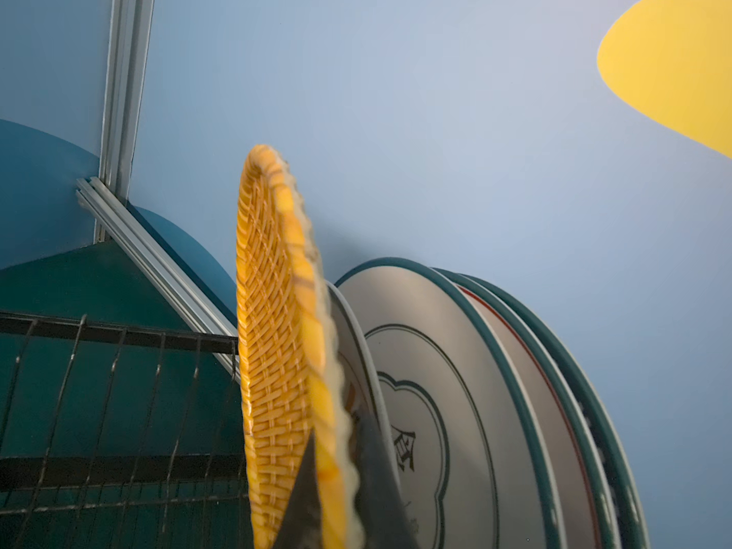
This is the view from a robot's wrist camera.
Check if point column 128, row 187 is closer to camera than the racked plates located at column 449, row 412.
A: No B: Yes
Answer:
A
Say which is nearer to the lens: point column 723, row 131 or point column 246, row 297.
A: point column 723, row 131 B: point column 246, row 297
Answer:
B
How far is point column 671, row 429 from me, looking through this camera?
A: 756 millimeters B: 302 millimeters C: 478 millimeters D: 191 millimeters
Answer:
B
